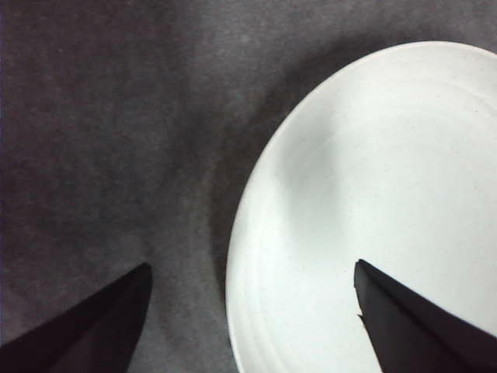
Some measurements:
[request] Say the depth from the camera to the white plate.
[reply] 6.9 inches
